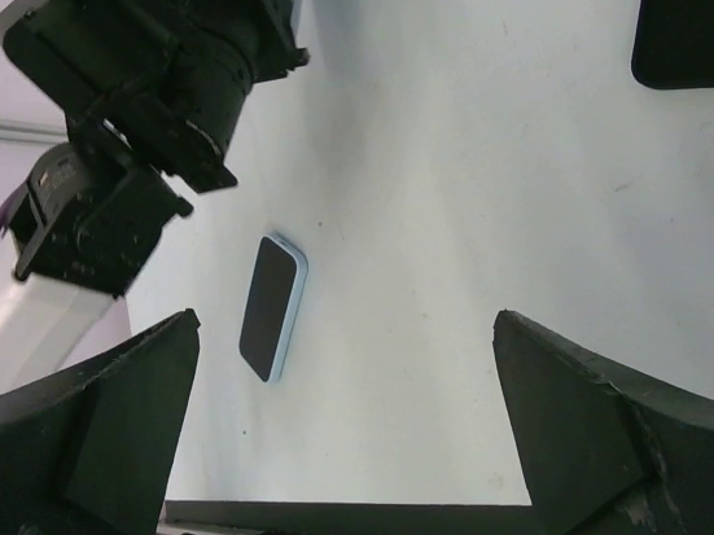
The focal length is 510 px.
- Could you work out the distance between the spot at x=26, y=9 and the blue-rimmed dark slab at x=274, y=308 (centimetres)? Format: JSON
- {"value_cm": 34.8}
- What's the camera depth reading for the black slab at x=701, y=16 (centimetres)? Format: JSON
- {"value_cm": 23.5}
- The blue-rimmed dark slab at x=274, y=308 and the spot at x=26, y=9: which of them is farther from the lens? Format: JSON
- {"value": "blue-rimmed dark slab at x=274, y=308"}
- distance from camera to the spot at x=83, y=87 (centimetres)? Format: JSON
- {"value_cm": 23.7}
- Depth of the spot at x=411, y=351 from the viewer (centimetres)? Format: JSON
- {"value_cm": 39.1}
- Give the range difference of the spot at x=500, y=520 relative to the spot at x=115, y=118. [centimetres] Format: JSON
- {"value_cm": 8.9}
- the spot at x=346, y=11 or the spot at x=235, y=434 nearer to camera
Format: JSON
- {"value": "spot at x=346, y=11"}
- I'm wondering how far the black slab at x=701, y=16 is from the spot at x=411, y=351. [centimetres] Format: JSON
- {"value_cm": 26.8}
